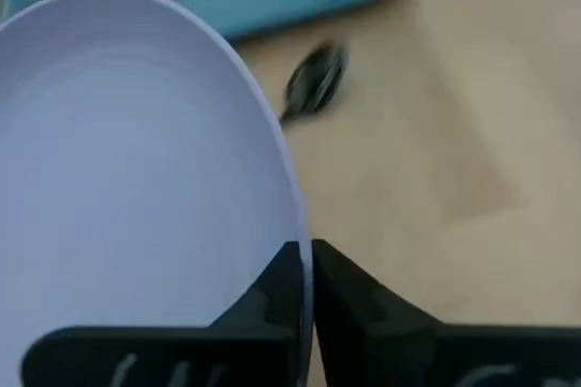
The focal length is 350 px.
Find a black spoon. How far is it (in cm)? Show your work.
Location: (315, 79)
Edges: (293, 120), (335, 44)
Size in pixels = √((335 - 293)² + (120 - 44)²) = 87 px
Actual size ≈ 6.3 cm
Distance from the camera = focal length · actual size / size in pixels = 350 · 6.3 / 87 = 25.3 cm
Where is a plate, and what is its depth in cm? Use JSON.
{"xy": [112, 213], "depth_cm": 15.8}
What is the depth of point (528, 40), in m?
0.251
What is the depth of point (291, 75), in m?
0.289
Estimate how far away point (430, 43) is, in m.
0.270
